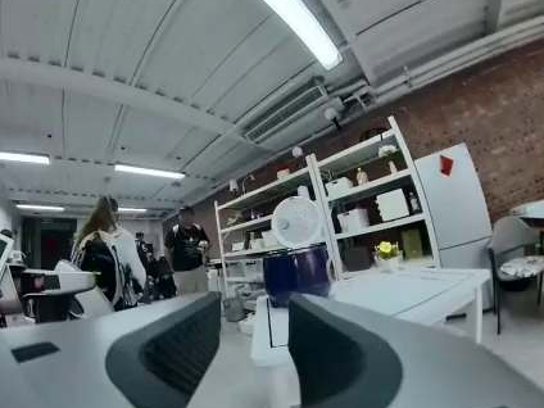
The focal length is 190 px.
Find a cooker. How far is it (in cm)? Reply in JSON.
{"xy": [297, 271], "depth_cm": 65.0}
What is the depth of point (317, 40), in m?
1.219
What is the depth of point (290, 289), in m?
0.641
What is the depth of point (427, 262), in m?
1.260
